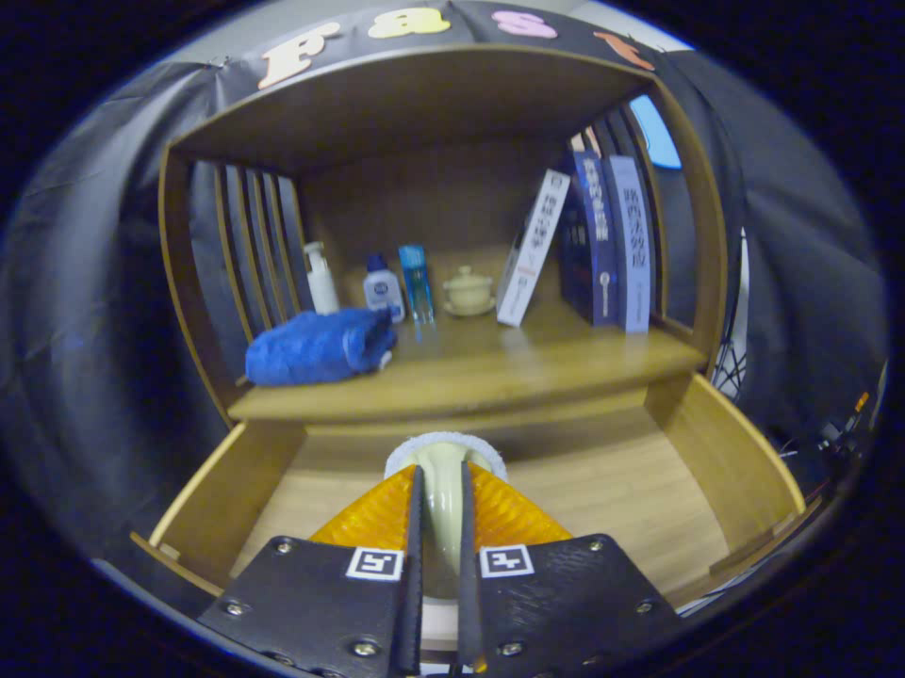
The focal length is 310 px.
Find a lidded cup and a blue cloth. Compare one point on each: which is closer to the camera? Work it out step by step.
Lidded cup: at (468, 290), depth ≈ 44.9 cm
Blue cloth: at (320, 346), depth ≈ 30.5 cm
Depths: 30.5 < 44.9
Answer: blue cloth
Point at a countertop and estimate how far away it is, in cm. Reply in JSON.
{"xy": [494, 372], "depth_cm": 29.7}
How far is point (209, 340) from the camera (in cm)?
26.6
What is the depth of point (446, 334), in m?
0.422
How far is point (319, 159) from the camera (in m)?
0.396
